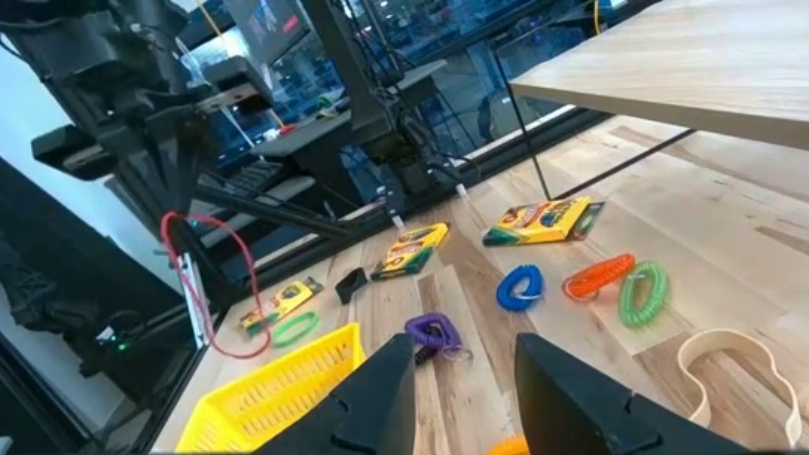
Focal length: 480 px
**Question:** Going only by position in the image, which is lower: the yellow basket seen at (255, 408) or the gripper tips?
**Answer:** the yellow basket seen at (255, 408)

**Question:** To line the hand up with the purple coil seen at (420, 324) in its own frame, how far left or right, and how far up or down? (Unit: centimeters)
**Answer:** 2.2 cm left; 13.7 cm down

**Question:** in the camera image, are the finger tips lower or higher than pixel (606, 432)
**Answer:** higher

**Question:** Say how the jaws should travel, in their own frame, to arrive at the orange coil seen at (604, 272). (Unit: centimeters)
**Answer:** 12.4 cm right; 7.9 cm down; 25.8 cm forward

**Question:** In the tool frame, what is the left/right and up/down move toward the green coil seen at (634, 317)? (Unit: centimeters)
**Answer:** 12.7 cm right; 9.0 cm down

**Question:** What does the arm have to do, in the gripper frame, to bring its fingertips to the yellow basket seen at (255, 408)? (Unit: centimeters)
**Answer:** 16.1 cm left; 19.5 cm down; 24.1 cm forward

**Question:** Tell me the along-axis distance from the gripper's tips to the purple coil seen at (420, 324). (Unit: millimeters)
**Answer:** 281 mm

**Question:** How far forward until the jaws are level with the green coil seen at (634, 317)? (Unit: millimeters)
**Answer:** 201 mm

